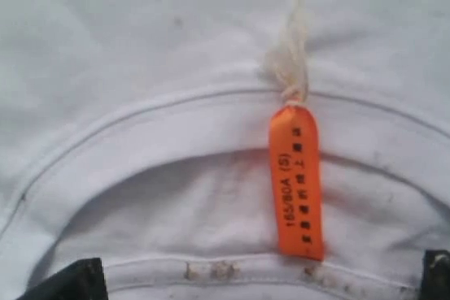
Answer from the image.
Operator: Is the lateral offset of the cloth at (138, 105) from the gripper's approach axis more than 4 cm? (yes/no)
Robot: Yes
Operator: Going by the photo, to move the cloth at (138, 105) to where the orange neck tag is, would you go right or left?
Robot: Right
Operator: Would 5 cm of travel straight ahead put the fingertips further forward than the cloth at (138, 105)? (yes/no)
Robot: Yes
